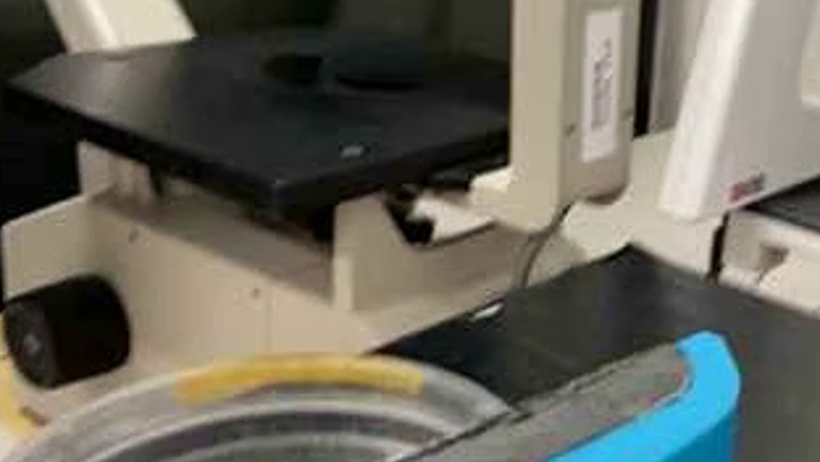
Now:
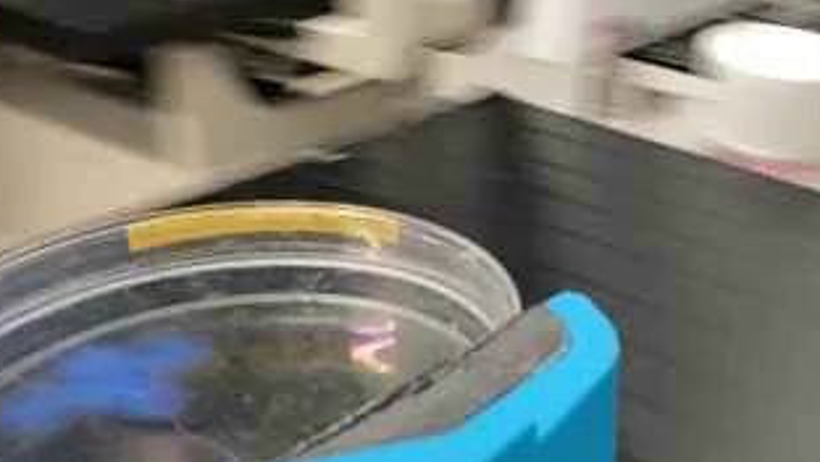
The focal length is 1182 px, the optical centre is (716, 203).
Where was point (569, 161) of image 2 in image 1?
[701, 318]
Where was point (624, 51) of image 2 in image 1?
[747, 203]
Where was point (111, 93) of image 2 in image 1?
[268, 225]
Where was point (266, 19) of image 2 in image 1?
[422, 170]
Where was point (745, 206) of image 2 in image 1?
out of view
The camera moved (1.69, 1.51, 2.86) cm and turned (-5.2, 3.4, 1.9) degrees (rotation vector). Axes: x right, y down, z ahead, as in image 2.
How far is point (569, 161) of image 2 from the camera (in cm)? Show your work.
Match in image 1: (701, 318)
Lens distortion: small
Without the rotation = (701, 318) rotated by (5.2, -3.4, -1.9) degrees = (633, 212)
Disparity in x = 633 - 569 = 64 px
Pixels from centre = 633 - 716 = -83 px
Depth = (focal length * move right - pixels from centre * move ahead) / disparity = (1182 * 1.69 - (-83) * 2.86) / 64 = (1997.58 - (-237.38)) / 64 = 2234.96 / 64 = 34.9 cm
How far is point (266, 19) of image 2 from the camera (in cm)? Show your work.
Match in image 1: (422, 170)
Lens distortion: small
Without the rotation = (422, 170) rotated by (5.2, -3.4, -1.9) degrees = (341, 72)
Disparity in x = 341 - 266 = 75 px
Pixels from centre = 341 - 716 = -375 px
Depth = (focal length * move right - pixels from centre * move ahead) / disparity = (1182 * 1.69 - (-375) * 2.86) / 75 = (1997.58 - (-1072.5)) / 75 = 3070.08 / 75 = 40.9 cm
